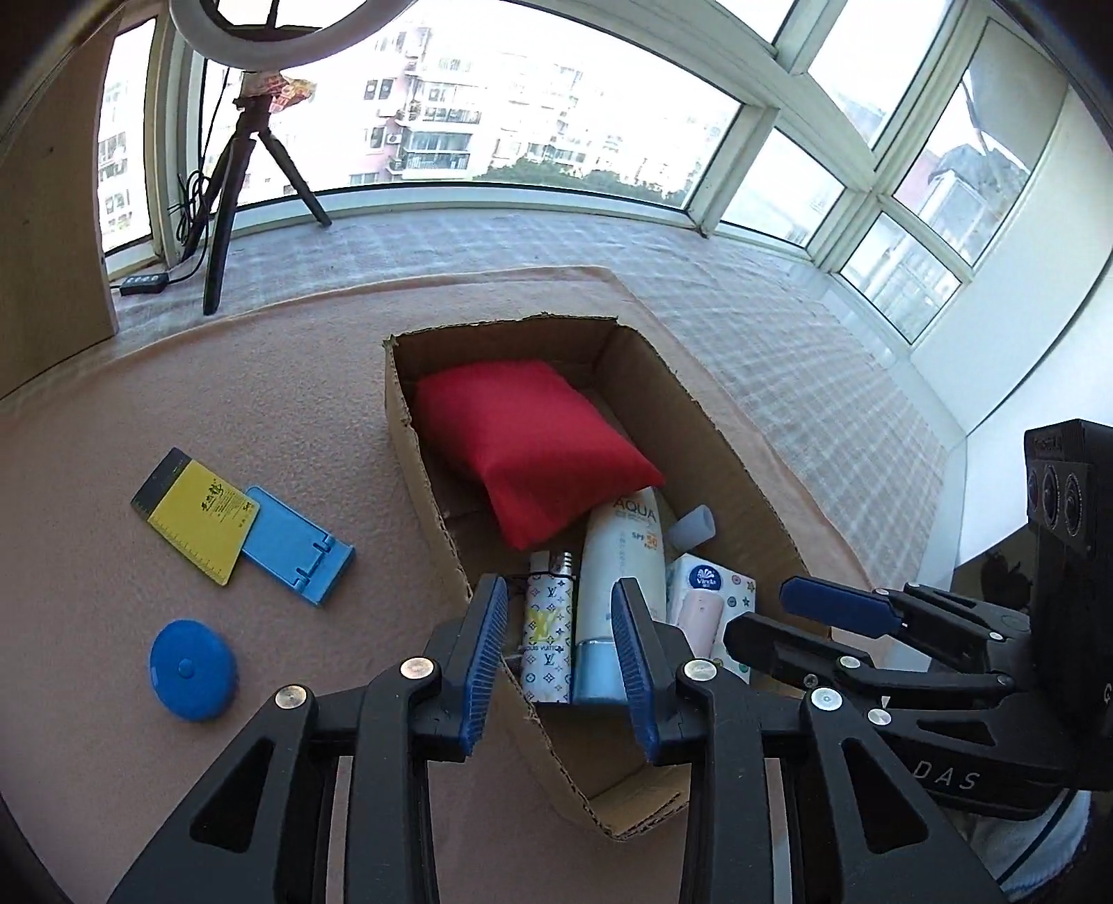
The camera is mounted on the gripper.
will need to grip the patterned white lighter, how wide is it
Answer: 22 mm
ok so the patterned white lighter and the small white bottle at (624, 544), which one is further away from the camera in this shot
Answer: the small white bottle
